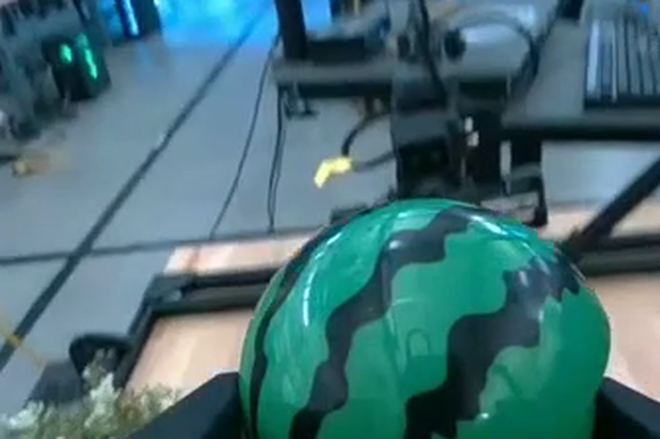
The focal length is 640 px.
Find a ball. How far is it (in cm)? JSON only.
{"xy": [424, 398], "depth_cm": 8.5}
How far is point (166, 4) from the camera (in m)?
5.125
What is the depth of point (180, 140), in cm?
379.5
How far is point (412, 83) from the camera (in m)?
0.556
